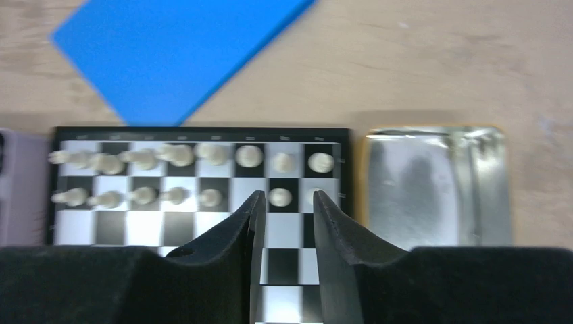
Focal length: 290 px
tool tip to the white pawn near (74,197) along axis: 60 millimetres.
tool tip to the metal tin near (436,187) along axis: 78 millimetres.
tool tip to the board near (160,225) along axis: 41 millimetres.
the board near (160,225) left/right of gripper: Left.
